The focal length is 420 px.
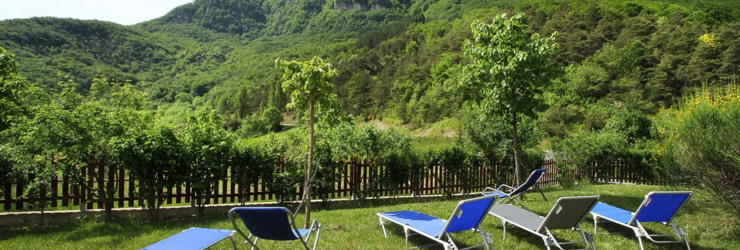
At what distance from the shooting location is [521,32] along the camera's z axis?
8250 millimetres

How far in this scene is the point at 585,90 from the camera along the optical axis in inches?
1999

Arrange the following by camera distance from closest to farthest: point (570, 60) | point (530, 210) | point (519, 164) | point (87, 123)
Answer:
point (87, 123) → point (530, 210) → point (519, 164) → point (570, 60)

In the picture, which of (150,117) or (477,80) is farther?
(477,80)

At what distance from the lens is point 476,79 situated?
846cm

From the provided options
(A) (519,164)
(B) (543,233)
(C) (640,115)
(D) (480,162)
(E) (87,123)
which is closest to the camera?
(B) (543,233)

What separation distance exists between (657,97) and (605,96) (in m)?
5.89

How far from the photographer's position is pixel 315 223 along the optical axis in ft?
14.0

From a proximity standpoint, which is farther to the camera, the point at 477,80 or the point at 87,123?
the point at 477,80

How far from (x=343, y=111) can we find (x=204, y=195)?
119 inches

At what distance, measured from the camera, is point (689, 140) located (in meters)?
5.68

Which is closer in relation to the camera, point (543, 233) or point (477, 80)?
point (543, 233)

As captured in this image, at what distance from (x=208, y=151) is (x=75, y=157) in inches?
71.6

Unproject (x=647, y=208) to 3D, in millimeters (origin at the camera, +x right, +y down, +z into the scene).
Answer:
(3151, 951, 4785)

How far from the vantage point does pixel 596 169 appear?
47.7 feet

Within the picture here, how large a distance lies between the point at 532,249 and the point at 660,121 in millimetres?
19910

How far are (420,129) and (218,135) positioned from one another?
200 ft

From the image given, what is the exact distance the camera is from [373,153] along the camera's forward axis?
963 cm

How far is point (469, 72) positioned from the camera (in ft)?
28.3

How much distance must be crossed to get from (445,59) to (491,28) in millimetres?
71077

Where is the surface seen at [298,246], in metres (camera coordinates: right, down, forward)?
(-0.79, 1.36, 4.68)

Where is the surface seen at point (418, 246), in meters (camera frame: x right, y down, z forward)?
(0.55, 1.37, 4.74)

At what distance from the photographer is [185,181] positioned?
6.69m
